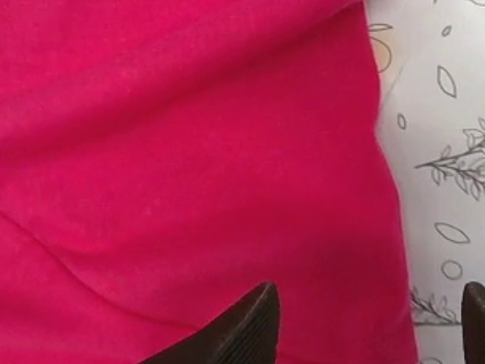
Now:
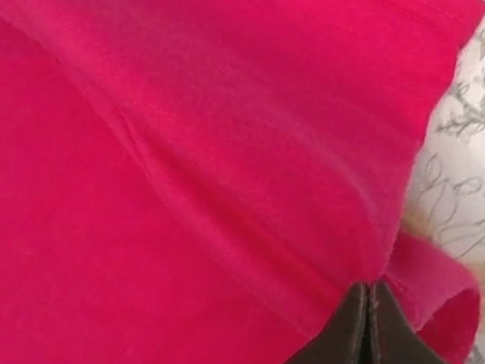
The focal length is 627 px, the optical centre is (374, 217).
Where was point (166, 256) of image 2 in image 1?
out of view
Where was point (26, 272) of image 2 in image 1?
out of view
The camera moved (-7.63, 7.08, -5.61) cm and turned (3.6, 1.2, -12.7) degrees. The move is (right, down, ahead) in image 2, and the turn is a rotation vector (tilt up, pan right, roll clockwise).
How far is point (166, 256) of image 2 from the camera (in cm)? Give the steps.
Match in image 1: out of view, so can't triangulate
Estimated depth ≈ 24.9 cm
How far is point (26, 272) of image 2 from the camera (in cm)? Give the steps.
Match in image 1: out of view, so can't triangulate
Estimated depth ≈ 25.2 cm
